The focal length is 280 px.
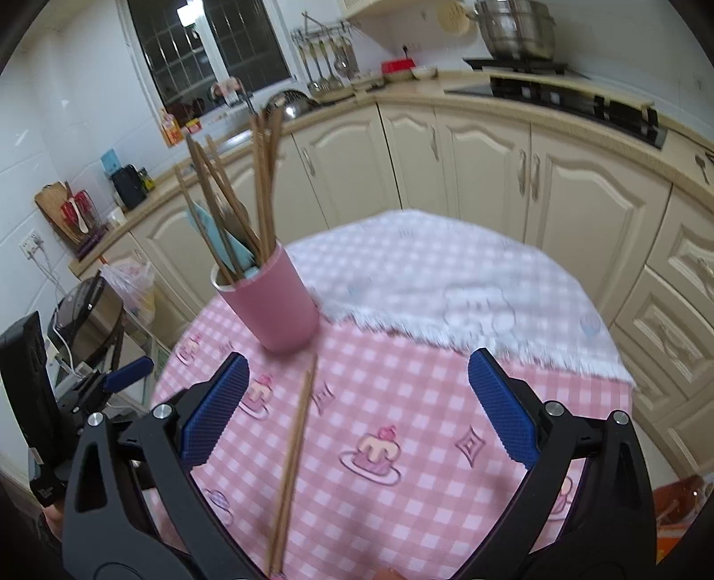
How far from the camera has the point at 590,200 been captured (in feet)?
1.581

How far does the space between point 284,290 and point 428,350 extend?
151 millimetres

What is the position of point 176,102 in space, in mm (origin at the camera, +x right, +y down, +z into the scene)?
(-1115, -1049, 1154)

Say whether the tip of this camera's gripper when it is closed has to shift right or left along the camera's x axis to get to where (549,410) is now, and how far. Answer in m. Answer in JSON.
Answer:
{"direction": "right", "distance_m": 0.057}

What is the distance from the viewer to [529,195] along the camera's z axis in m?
0.677

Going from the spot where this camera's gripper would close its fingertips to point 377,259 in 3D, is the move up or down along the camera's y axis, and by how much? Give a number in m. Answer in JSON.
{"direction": "up", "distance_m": 0.057}

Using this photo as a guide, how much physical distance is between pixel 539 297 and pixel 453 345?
0.113 meters

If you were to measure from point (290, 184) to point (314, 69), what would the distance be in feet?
2.952

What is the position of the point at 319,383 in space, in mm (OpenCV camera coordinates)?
(-40, 109, 259)

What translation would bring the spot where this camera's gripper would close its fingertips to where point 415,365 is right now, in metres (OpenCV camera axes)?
(0.051, 0.049, 0.118)

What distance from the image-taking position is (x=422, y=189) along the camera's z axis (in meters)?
1.226

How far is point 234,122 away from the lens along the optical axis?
1356 millimetres

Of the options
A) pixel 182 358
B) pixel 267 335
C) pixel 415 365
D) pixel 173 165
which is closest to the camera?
pixel 415 365

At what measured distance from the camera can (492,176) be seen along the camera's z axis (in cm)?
77.9

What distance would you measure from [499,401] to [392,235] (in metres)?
0.330

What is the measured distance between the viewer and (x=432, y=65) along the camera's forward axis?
4.214ft

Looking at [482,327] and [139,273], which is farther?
[139,273]

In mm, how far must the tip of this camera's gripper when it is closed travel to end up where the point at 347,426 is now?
135

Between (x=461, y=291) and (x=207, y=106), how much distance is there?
1.788 metres

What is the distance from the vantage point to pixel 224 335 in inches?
13.46

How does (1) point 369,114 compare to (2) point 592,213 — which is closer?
(2) point 592,213

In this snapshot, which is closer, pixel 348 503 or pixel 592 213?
pixel 348 503

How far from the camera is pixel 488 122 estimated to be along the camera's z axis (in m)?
0.662

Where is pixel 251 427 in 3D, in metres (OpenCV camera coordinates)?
(-0.112, 0.158, 0.236)

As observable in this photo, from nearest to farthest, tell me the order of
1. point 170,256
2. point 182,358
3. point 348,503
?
point 348,503, point 182,358, point 170,256

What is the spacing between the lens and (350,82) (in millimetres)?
1477

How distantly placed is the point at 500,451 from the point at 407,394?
10.0 centimetres
